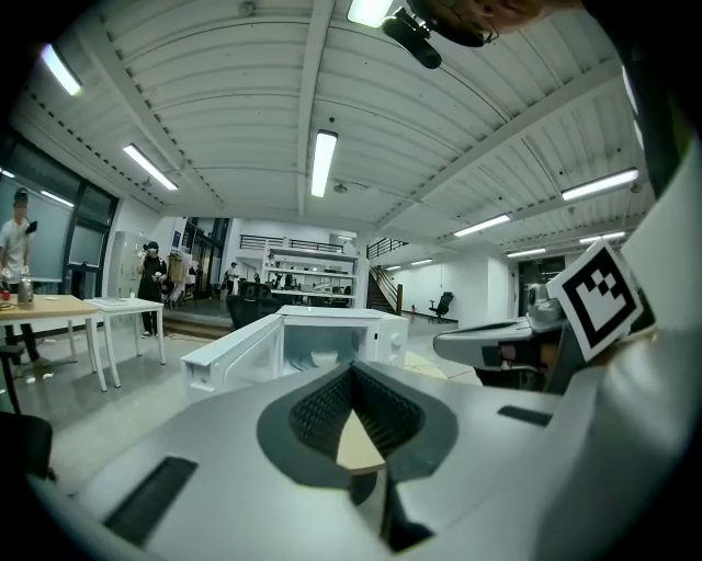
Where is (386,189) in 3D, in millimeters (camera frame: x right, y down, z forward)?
(656, -1628, 2686)

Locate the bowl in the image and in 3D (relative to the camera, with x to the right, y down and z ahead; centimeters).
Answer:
(319,358), at (-10.8, 28.3, 55.9)

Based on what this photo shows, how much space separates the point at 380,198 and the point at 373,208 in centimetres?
43.0

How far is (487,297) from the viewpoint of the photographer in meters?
4.058

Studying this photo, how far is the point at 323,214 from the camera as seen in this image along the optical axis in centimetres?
383.4

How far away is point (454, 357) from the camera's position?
14.4cm

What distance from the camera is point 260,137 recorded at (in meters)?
1.539

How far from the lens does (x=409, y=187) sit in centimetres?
257.6

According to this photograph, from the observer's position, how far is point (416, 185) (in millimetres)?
2492

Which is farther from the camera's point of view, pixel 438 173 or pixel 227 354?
pixel 438 173

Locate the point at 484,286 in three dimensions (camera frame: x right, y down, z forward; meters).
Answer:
(4.035, 0.185, 4.170)

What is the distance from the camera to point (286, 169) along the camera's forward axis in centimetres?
222.9

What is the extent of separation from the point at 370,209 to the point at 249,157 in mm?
2536

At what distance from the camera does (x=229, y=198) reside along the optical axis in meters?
2.949

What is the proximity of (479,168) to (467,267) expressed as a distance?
146.89 inches

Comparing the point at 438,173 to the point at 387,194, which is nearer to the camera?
the point at 438,173

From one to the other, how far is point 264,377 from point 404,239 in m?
4.633

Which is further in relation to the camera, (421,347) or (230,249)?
(230,249)
